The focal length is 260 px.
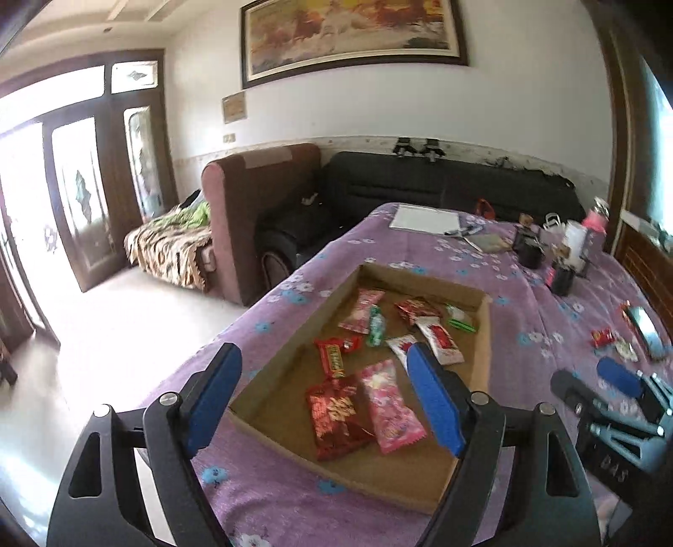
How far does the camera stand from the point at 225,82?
194.3 centimetres

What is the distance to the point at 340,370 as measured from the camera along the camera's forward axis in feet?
0.836

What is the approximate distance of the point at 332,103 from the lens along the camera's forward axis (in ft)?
5.592

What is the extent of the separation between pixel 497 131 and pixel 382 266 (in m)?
1.702

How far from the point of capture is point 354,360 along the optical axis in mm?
286

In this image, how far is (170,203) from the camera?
2.867 metres

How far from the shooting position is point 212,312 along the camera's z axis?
1593 mm

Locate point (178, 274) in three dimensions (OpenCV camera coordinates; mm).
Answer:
(-1092, -16, 1739)

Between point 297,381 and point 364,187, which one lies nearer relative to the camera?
point 297,381

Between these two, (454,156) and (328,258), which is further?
(454,156)

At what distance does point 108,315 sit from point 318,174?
2070mm

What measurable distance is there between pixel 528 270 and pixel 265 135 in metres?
2.323

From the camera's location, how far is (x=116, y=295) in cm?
182.0

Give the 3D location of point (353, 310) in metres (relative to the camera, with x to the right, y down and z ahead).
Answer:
(0.039, 0.045, 0.343)

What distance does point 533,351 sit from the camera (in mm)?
261

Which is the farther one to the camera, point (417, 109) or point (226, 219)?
point (417, 109)

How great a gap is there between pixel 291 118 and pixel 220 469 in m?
2.322

